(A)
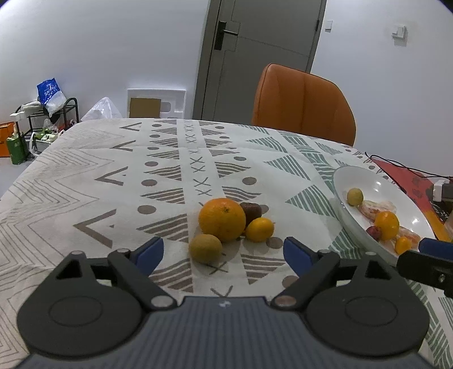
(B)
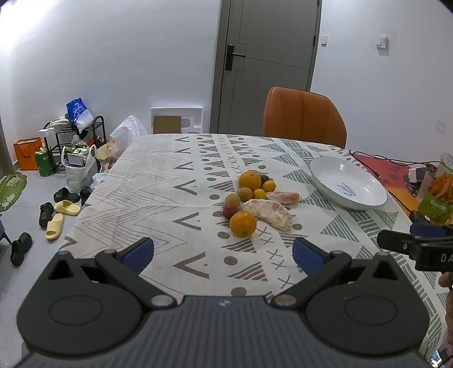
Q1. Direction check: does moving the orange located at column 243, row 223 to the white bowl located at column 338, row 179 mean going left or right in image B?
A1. right

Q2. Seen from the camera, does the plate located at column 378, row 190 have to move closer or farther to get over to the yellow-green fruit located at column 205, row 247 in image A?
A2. closer

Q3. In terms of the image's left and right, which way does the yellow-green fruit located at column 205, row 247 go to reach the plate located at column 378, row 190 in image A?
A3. right

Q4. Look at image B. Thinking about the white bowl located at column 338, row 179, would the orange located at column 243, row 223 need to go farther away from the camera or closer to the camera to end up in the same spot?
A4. farther

